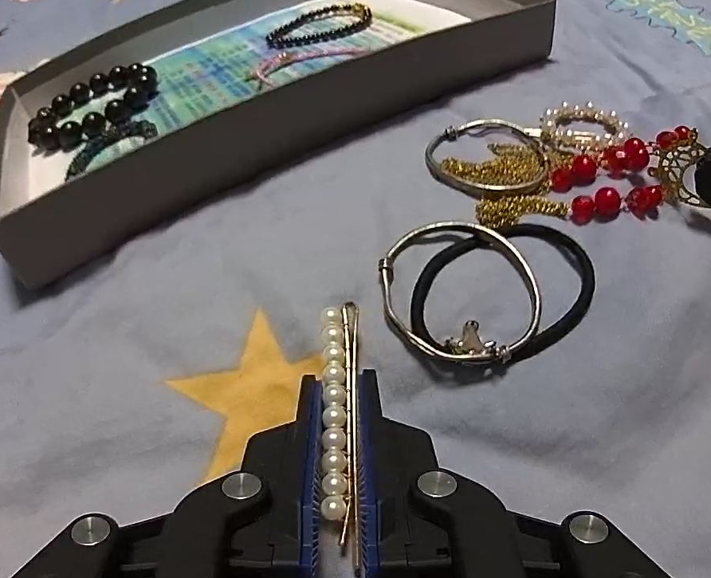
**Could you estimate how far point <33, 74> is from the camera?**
25.2 centimetres.

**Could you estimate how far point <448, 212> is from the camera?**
16.5 centimetres.

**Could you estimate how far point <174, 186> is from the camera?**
17.1 centimetres.

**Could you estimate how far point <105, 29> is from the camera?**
37.5 centimetres.

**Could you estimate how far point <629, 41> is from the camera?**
26.1 centimetres.

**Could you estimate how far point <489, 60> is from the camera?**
21.8 centimetres.

